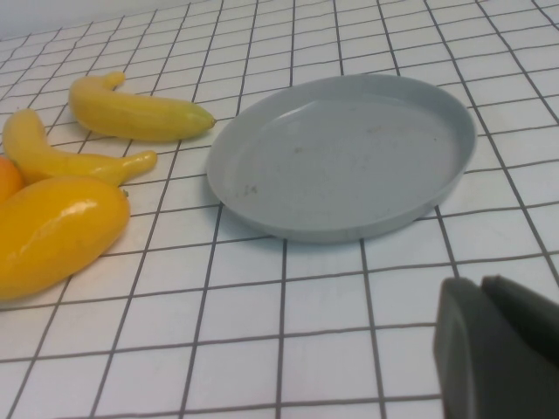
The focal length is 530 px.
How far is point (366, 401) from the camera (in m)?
0.249
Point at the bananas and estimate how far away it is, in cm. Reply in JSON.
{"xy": [136, 113], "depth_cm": 44.7}
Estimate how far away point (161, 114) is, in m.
0.439
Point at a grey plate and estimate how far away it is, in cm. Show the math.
Location: (340, 157)
Endpoints: (209, 182), (475, 135)
Span in pixels = sqrt((475 - 209)**2 + (182 - 135)**2) = 270 px
Real span ~ 18.3 cm
Depth = focal length * real span / span in pixels = 530 * 18.3 / 270 = 35.9 cm
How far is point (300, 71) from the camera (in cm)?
51.3
